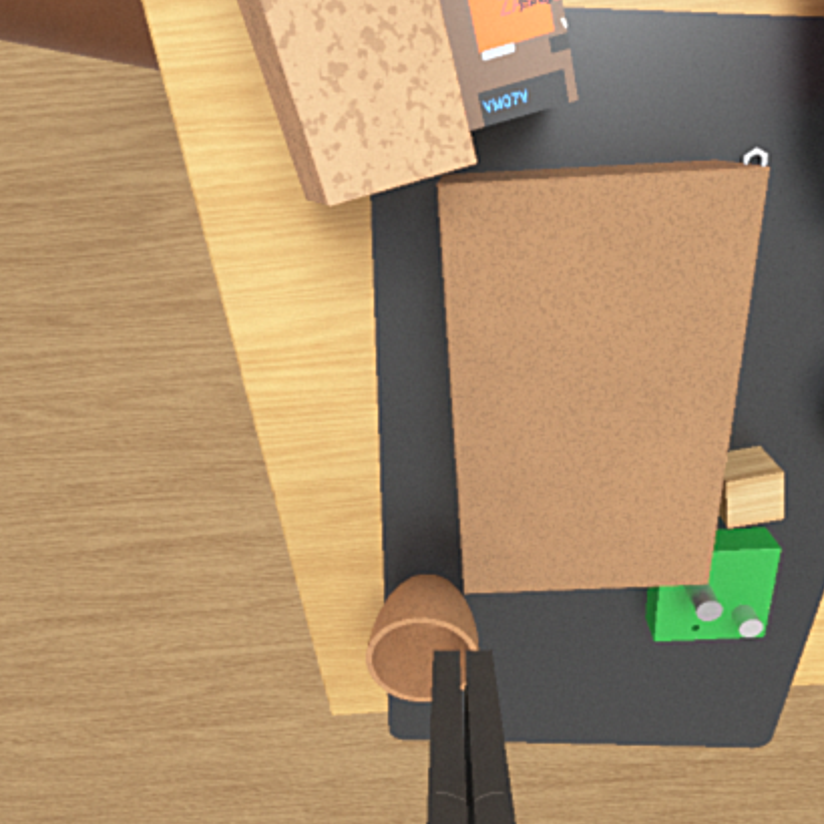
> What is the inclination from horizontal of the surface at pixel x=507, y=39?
0°
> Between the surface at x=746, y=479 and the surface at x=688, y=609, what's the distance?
9.3 cm
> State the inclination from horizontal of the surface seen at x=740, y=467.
90°
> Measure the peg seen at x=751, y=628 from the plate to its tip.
1.2 cm
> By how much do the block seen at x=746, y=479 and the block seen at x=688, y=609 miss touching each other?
2.1 cm
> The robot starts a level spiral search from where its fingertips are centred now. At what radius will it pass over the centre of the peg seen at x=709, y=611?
17.7 cm
